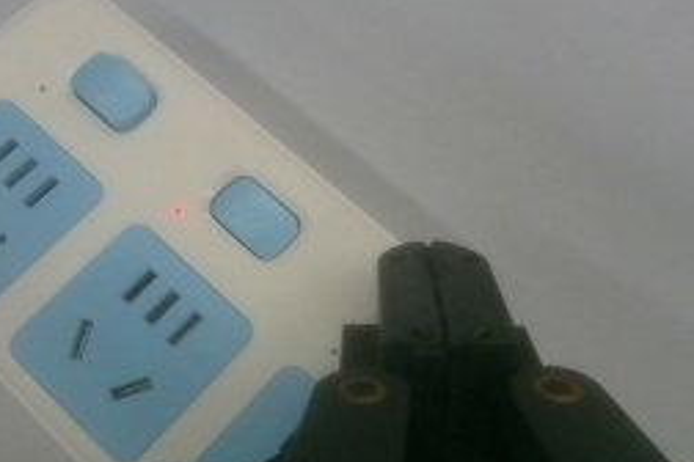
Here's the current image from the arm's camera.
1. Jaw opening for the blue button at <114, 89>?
1.2 centimetres
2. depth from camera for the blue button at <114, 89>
12.7 centimetres
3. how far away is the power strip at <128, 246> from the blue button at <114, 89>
3.5 centimetres
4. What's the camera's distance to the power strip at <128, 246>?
11.8 centimetres
